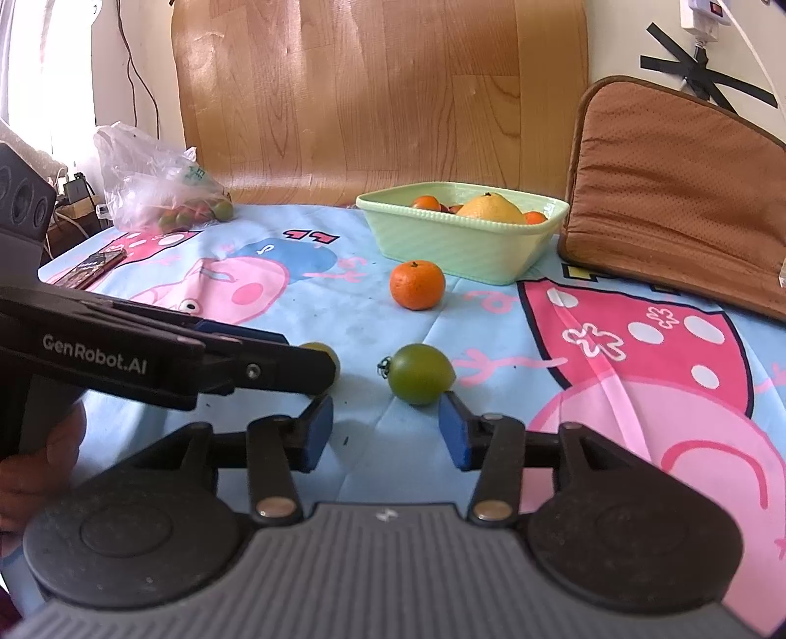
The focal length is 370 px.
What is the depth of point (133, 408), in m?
0.170
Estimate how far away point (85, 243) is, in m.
0.490
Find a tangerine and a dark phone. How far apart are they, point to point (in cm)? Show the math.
Tangerine: pixel (416, 282), depth ≈ 24.1 cm
Dark phone: pixel (99, 262), depth ≈ 37.5 cm
Offset across the image ≈ 40.1 cm
Depth offset = 37.5 - 24.1 = 13.4 cm
Straight-line distance = √(offset across the image² + depth offset²) = √(40.1² + 13.4²) = 42.3 cm
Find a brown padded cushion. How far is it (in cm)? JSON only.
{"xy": [678, 187], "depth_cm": 33.6}
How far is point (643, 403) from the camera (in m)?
0.157
